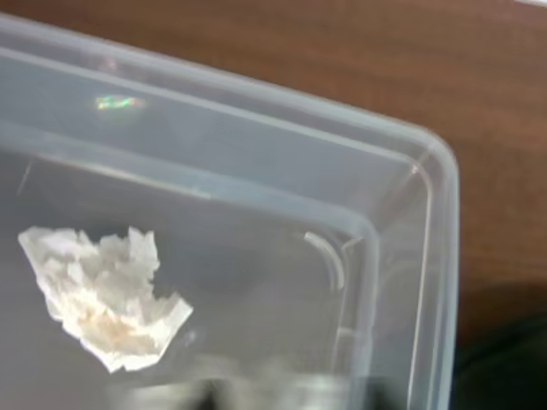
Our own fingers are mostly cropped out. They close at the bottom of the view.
> Teleop check — nudging the hand 230mm forward, would it still be short of the white tissue? True or false?
False
> Robot, how far forward along the gripper's axis is the round black tray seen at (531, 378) from your fingertips (millimetres)? Use a full sentence.
The round black tray lies ahead of the gripper tips, along the gripper axis, by 128mm.
> Can you confirm the round black tray lies to the right of the end effector? True or false?
True
> How far should the hand move laterally to line up with the white tissue (millimetres)? Use a full sentence.
In the left-right direction, the white tissue is displaced from the claw by 99mm left.
